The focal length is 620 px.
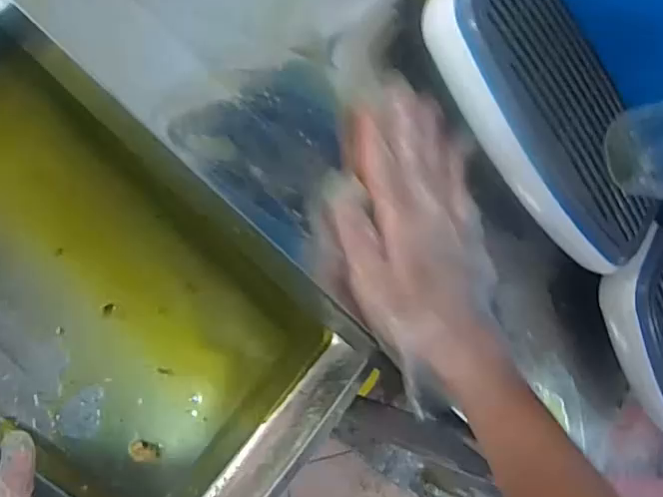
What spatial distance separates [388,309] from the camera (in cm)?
38.7

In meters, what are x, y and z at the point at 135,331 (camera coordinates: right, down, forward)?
(-0.137, 0.060, 0.419)

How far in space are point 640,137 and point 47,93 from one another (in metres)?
0.442

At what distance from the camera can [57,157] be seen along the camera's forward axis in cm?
38.5

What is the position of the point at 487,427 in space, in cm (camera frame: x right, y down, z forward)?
(10.5, 11.7, 38.4)

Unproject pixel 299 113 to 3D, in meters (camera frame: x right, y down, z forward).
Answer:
(-0.020, -0.088, 0.395)

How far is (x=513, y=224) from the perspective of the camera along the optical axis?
19.92 inches

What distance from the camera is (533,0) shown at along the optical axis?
388 millimetres

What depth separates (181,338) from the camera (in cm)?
43.7

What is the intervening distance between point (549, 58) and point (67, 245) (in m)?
0.358

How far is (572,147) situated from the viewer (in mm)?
406

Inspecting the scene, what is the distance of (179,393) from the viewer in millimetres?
436

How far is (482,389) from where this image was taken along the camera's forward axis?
38.2 centimetres

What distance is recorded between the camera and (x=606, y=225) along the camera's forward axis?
1.410 ft
